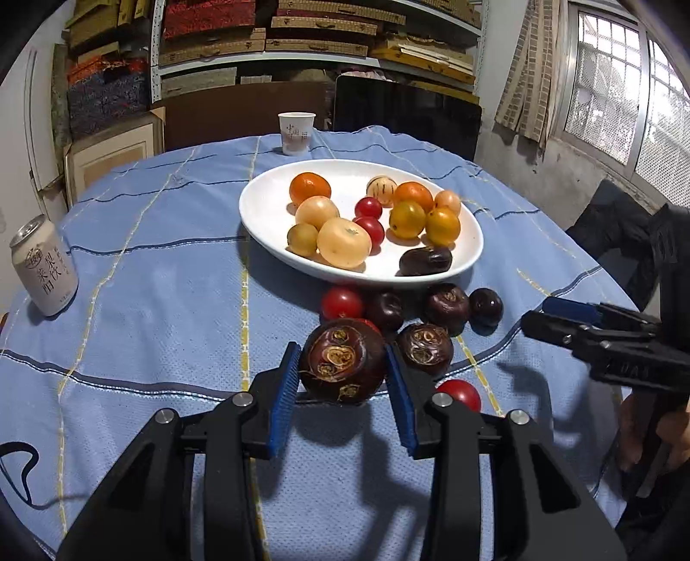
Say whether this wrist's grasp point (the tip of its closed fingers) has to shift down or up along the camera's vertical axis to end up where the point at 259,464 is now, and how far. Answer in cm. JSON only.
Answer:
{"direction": "down", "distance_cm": 6.0}

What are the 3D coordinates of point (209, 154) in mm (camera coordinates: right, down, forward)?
(-281, -278, 467)

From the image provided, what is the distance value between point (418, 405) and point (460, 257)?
19.1 centimetres

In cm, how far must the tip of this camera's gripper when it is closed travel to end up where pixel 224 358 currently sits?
8.2

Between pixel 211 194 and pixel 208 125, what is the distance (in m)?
1.034

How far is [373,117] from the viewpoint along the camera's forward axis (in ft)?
3.838

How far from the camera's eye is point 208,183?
351mm

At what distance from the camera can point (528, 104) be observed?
2.994 ft

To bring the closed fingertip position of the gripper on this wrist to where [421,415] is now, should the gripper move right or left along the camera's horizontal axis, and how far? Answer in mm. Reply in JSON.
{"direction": "right", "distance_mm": 24}

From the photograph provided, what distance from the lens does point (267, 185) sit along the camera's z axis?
284 mm

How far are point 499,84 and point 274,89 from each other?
4.581 feet

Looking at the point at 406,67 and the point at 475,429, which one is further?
the point at 406,67

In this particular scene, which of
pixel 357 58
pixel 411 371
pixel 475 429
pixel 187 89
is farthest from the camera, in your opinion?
pixel 357 58

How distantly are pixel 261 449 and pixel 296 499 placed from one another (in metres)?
0.074

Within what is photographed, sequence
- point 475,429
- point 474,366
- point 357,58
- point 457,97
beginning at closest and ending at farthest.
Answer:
1. point 475,429
2. point 474,366
3. point 357,58
4. point 457,97

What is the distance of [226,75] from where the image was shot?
0.904m

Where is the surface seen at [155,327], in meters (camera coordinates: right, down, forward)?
(-0.140, 0.032, 0.163)

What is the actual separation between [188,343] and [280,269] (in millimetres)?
100

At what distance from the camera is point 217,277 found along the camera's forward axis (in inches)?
8.28

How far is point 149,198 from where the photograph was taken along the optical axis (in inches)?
12.35

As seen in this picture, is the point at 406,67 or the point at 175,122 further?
the point at 406,67

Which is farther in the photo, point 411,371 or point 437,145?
point 437,145

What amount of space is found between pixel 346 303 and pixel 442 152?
584 millimetres

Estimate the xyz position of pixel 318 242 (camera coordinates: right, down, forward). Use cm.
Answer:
(-1.7, -3.2, 20.2)

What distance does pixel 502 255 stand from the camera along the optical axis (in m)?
0.265

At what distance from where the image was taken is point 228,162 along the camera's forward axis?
0.429 metres

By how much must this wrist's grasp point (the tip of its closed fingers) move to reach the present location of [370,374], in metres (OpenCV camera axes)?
(0.012, 0.002, -0.027)
